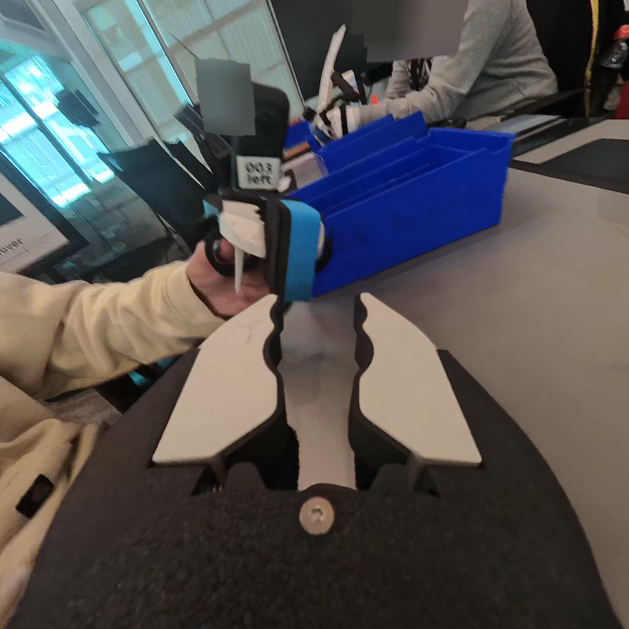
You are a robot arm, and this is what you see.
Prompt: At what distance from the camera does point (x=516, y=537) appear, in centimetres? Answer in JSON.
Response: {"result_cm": 4.9}

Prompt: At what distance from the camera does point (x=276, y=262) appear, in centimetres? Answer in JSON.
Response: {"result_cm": 16.0}

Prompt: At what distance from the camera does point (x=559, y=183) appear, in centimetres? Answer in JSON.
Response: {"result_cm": 38.6}

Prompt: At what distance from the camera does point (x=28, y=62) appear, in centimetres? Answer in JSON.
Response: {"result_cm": 342.2}

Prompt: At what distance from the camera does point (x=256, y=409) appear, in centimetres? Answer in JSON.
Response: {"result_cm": 7.3}

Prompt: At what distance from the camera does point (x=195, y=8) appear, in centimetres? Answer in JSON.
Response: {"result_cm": 373.4}

